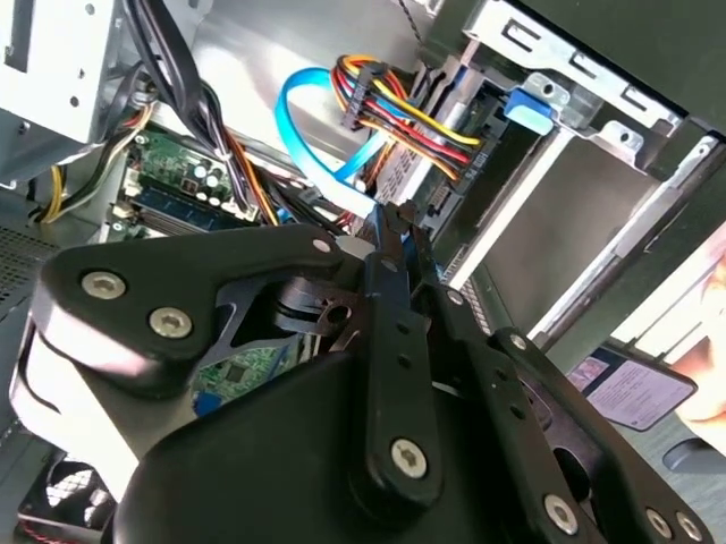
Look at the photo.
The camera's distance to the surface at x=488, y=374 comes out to 4 inches.
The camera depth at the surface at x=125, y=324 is 3 inches.
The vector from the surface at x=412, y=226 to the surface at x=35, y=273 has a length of 10 inches.
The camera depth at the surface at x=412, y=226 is 6 inches.
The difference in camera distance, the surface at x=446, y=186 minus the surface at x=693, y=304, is -9 inches.
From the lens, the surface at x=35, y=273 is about 11 inches away.
